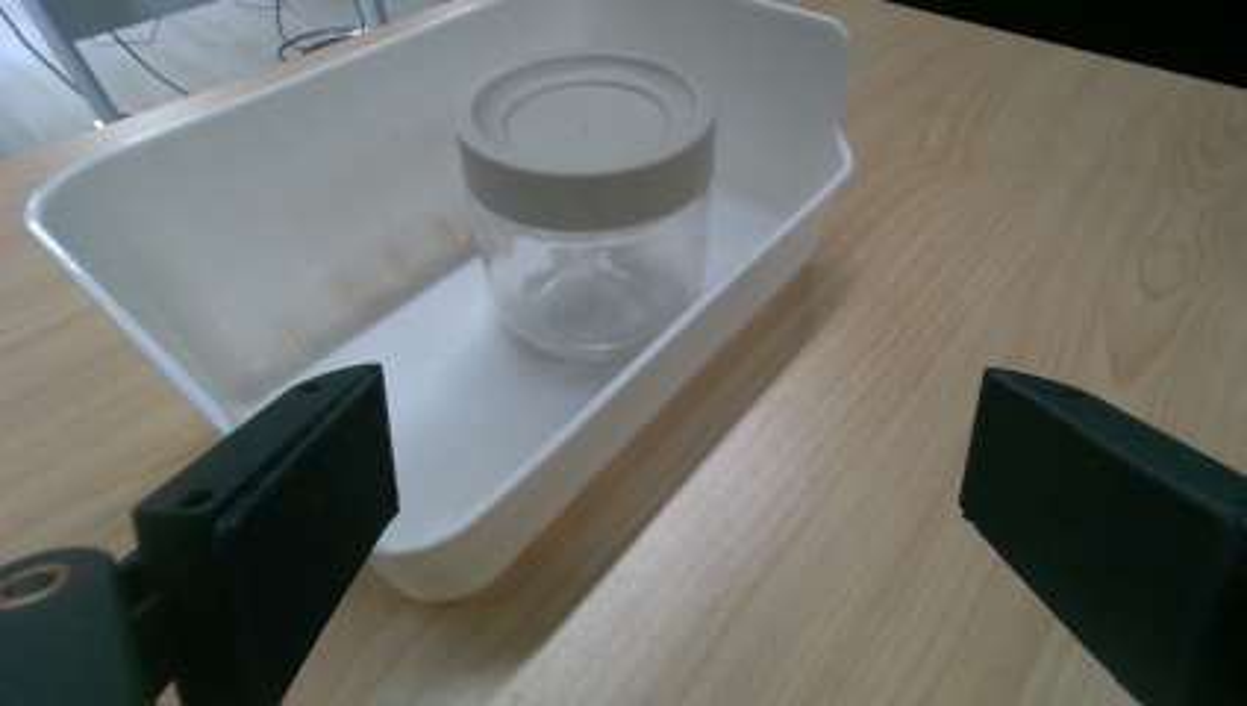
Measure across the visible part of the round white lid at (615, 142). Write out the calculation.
Real size ~ 7.0 cm
Endpoints: (460, 142), (710, 142)
Size in the image = 710 - 460 = 250 px
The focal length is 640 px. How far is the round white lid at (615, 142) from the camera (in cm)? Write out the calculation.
Distance = focal length * real size / size in the image = 640 * 7.0 / 250 = 17.9 cm
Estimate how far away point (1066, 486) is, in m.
0.075
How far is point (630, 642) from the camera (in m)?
0.177
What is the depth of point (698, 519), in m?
0.201
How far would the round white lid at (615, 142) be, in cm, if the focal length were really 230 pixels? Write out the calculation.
Distance = focal length * real size / size in the image = 230 * 7.0 / 250 = 6.4 cm
